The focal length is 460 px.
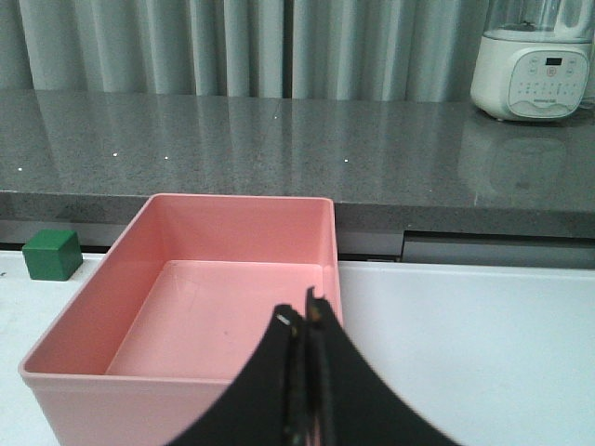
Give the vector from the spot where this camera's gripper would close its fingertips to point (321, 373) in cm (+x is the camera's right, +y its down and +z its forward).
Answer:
(0.2, -0.3, -3.5)

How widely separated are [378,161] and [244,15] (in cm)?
59.2

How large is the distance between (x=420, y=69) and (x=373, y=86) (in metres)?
0.12

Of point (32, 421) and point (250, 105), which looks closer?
point (32, 421)

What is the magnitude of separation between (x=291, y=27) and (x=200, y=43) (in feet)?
0.75

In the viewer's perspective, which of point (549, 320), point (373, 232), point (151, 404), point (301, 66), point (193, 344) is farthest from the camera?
point (301, 66)

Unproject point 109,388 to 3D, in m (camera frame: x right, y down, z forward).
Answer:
(-0.132, 0.126, 0.330)

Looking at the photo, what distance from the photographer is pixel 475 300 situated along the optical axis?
0.58 m

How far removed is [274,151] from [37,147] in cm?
40.6

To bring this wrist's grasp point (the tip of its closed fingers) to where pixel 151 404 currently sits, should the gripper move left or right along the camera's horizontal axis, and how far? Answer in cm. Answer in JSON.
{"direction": "left", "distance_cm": 10.8}

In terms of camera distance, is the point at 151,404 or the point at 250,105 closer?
the point at 151,404

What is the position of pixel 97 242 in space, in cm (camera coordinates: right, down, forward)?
(-28.3, 4.4, 66.0)

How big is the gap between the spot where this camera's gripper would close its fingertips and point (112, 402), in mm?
281

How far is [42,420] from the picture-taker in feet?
1.35

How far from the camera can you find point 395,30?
1106mm

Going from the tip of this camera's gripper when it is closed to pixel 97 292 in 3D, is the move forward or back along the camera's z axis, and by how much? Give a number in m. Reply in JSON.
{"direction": "forward", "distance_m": 0.326}

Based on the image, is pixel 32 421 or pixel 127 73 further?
pixel 127 73

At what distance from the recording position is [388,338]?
0.51 m

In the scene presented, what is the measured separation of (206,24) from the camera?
3.740ft

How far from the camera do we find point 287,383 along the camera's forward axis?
0.257 feet

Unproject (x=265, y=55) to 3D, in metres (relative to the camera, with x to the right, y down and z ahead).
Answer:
(-0.073, -0.394, 1.154)

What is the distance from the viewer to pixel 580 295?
58.9 centimetres

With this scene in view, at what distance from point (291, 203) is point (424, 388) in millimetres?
269

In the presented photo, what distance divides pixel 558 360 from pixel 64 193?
631mm

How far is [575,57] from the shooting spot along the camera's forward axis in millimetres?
891

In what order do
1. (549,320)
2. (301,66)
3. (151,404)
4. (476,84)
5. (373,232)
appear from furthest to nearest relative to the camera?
1. (301,66)
2. (476,84)
3. (373,232)
4. (549,320)
5. (151,404)

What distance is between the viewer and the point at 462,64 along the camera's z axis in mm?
1153
